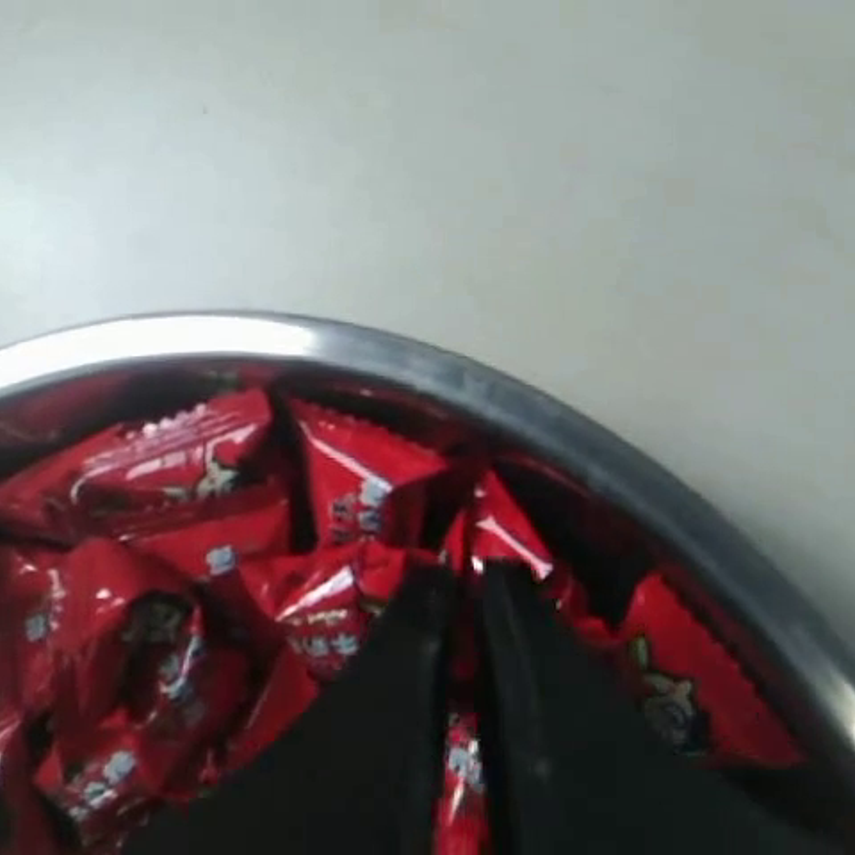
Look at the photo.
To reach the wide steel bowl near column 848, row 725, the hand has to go right.
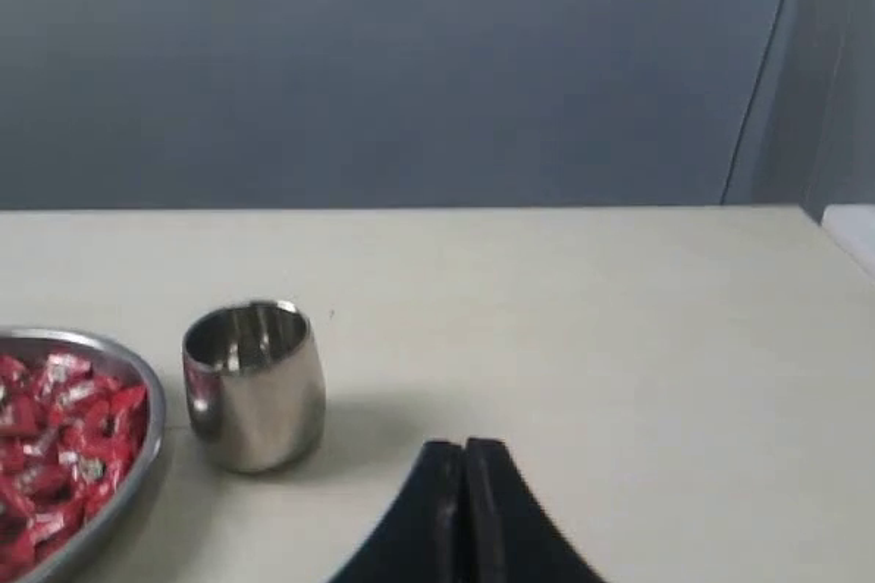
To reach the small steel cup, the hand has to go left.
